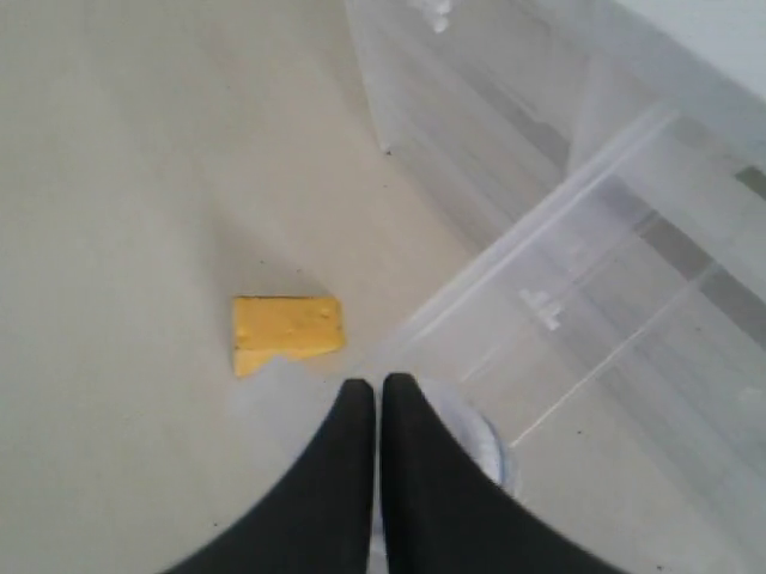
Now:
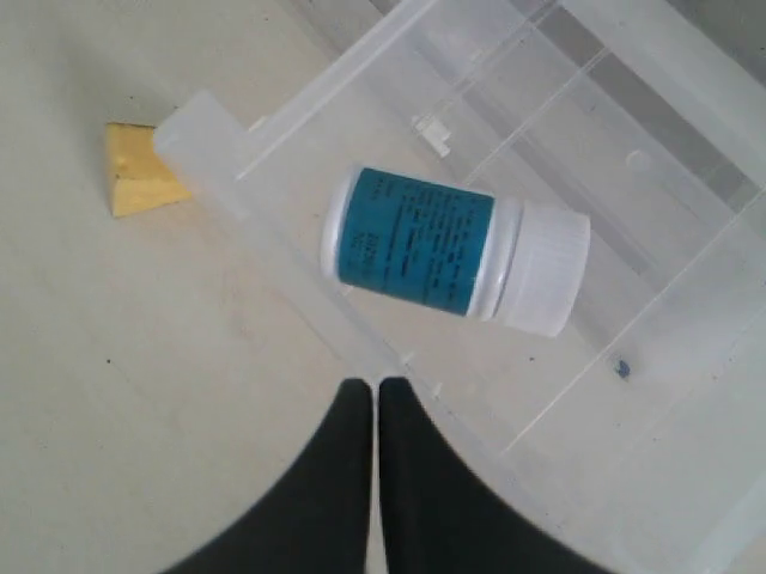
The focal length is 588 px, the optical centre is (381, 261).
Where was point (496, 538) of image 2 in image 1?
on the gripper
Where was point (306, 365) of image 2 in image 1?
hidden
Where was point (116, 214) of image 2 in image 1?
[238, 374]
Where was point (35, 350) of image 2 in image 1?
[155, 507]
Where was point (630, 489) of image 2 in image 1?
out of view
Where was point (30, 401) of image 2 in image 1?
[145, 559]
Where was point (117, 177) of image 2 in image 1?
[237, 348]
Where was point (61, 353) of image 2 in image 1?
[177, 512]
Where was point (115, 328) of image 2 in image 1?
[226, 490]
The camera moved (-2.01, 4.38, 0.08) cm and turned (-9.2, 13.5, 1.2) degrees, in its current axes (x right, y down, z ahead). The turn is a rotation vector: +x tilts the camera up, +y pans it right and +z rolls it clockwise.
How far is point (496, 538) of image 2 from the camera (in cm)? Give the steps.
In image 1: it moves with the camera, so can't triangulate
Estimated depth ≈ 6.5 cm
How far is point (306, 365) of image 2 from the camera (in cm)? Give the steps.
In image 1: hidden, so can't triangulate
Estimated depth ≈ 32.8 cm
